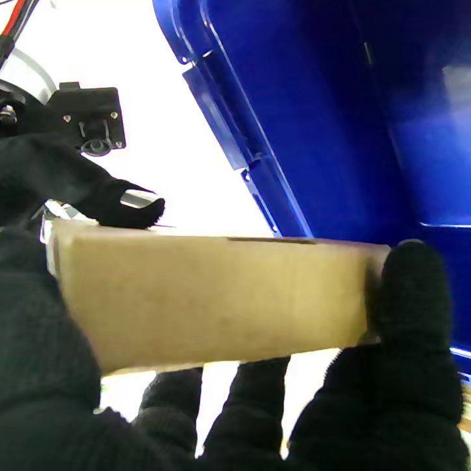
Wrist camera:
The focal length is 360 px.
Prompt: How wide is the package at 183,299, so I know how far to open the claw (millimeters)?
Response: Around 33 mm

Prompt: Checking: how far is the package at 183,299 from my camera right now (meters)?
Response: Around 0.090 m

